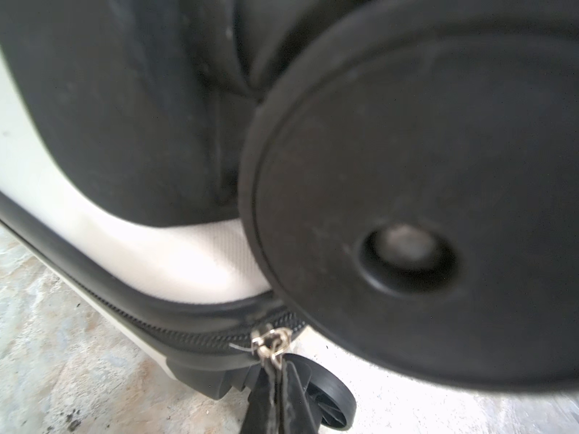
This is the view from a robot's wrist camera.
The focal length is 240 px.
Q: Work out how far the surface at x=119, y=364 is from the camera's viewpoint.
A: Maybe 165 millimetres.
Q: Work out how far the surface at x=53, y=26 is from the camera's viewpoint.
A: Maybe 45 millimetres.
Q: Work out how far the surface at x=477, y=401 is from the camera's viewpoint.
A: Maybe 205 millimetres.
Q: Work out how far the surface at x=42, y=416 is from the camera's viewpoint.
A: Maybe 137 millimetres.
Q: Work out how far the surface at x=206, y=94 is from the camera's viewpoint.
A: Maybe 51 millimetres.
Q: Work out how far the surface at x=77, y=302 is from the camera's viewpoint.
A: Maybe 189 millimetres.
